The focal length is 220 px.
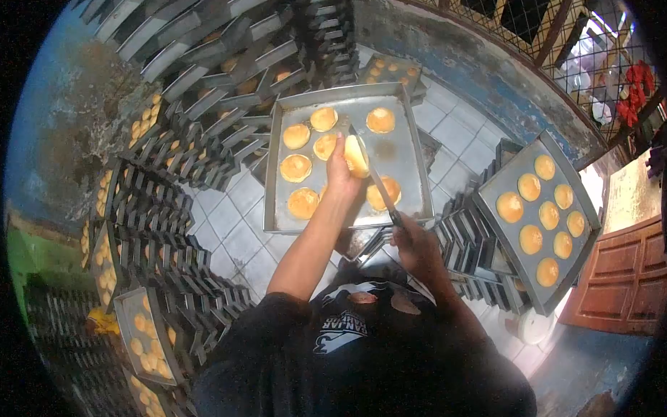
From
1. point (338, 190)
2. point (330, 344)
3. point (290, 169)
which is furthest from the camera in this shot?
point (290, 169)

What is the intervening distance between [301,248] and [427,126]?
1647 millimetres

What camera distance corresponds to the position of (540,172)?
475 millimetres

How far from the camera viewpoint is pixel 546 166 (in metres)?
0.45

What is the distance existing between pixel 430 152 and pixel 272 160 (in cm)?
50.2

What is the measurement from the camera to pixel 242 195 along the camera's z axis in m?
1.74

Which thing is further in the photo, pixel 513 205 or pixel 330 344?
pixel 513 205

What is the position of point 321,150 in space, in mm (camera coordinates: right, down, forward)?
(-37, -170, 637)

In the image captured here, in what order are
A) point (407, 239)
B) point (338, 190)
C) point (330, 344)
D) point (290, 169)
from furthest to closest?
point (290, 169)
point (338, 190)
point (407, 239)
point (330, 344)

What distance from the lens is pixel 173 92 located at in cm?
49.3

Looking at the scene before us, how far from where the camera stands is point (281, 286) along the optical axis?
38.6cm

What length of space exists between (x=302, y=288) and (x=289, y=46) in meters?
0.72

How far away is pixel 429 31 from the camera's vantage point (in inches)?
45.41

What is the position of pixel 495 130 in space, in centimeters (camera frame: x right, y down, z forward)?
(132.3, -63.3, 137.2)

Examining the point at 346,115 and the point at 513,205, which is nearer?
the point at 513,205

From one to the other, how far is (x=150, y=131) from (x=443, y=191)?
1.98 m

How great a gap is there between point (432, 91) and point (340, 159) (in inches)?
65.39

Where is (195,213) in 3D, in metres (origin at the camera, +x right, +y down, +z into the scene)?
(-1.300, 0.050, 1.792)

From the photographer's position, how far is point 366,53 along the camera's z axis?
1.81m

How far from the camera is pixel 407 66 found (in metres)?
1.51

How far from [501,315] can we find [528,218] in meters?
1.08

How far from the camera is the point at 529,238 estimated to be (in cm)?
43.6

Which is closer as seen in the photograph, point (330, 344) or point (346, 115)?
point (330, 344)
